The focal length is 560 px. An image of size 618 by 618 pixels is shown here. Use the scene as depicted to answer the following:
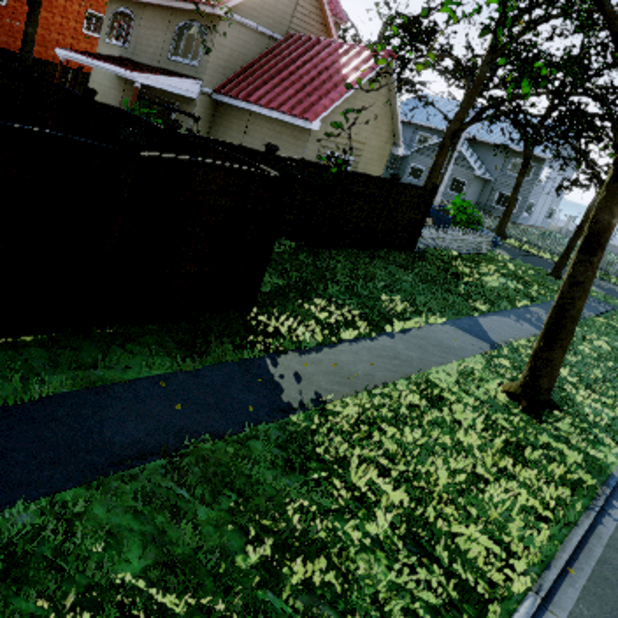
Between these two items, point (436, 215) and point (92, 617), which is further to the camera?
point (436, 215)

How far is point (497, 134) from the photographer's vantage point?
5202cm

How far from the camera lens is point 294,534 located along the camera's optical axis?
518 cm

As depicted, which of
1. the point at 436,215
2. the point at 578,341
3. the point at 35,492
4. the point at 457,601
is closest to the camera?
the point at 35,492

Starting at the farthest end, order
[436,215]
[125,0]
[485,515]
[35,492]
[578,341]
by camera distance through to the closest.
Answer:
[436,215] > [125,0] > [578,341] > [485,515] > [35,492]

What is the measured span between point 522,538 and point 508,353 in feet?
21.8

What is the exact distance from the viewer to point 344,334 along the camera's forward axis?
1029 centimetres

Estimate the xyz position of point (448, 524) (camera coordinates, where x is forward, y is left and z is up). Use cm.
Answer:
(640, -136, -215)

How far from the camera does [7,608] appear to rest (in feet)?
11.5

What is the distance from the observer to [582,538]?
7.39m

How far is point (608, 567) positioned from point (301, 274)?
23.7 ft

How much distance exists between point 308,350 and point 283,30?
62.0 ft

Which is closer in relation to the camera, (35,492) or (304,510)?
(35,492)

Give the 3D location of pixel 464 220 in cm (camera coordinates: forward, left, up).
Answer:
(2571, -656, 401)

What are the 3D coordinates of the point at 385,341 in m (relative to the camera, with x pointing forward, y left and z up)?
(10.95, -1.33, -0.54)

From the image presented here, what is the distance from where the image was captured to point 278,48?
75.0 feet

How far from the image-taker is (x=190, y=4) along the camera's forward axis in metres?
20.5

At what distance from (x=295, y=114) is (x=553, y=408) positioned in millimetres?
13176

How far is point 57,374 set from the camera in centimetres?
584

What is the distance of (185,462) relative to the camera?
212 inches

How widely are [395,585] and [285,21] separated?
23.1 metres

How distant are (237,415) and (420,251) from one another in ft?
51.1
